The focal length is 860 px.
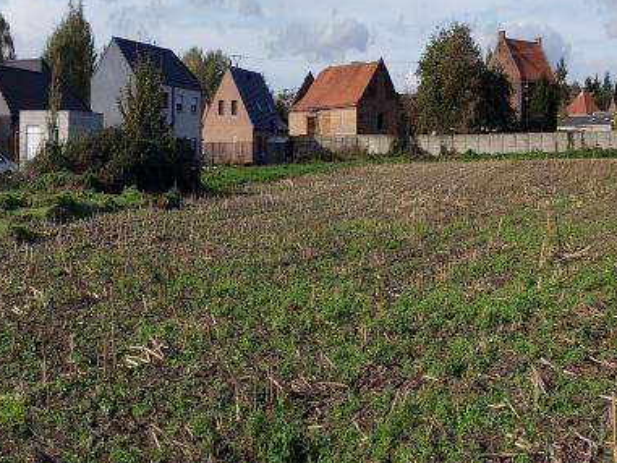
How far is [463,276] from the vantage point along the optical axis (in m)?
11.4

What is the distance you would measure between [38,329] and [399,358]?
3.78 meters

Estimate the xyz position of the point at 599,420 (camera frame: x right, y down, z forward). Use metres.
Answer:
(2.12, 1.38, 6.37)

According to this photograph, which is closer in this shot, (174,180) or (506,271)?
(506,271)

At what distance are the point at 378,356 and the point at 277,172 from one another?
109 feet

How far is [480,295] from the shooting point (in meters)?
10.1

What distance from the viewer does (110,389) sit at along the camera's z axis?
708 cm

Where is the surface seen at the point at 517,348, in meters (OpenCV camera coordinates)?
(1.90, 1.07, 7.93)

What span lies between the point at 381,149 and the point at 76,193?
37863 millimetres

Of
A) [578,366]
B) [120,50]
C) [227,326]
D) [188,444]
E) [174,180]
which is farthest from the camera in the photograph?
[120,50]

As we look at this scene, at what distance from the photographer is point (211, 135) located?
65156 millimetres

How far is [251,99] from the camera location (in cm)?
6365

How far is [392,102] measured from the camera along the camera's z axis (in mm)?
70391

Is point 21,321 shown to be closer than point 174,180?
Yes

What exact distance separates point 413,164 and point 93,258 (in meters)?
37.5

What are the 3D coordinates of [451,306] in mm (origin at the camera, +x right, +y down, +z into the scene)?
(1562, 830, 9534)

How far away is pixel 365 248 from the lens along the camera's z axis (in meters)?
13.8

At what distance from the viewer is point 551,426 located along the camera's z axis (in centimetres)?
627

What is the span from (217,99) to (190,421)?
59.3 m

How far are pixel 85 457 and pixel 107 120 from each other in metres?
48.6

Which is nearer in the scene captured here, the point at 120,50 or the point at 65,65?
the point at 120,50

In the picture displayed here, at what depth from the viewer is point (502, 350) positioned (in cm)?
792

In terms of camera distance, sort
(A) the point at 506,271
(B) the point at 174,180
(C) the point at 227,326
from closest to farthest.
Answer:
(C) the point at 227,326 < (A) the point at 506,271 < (B) the point at 174,180
